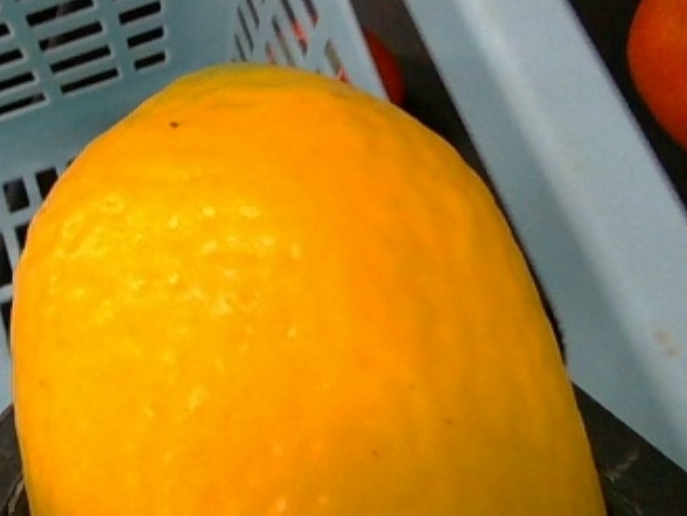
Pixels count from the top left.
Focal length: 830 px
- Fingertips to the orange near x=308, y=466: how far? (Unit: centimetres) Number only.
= 4.0
